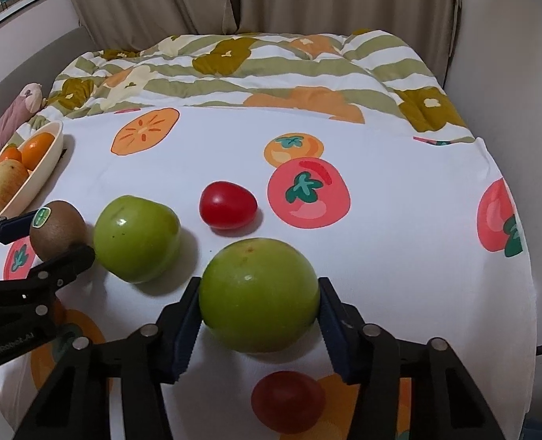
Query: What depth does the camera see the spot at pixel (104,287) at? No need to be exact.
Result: 14 centimetres
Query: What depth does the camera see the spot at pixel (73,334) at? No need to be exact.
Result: 11 centimetres
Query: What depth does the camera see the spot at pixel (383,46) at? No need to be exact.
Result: 62 centimetres
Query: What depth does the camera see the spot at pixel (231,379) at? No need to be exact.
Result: 11 centimetres
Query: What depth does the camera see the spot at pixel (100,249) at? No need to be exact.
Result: 11 centimetres
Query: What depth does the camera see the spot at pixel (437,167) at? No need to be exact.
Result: 17 centimetres
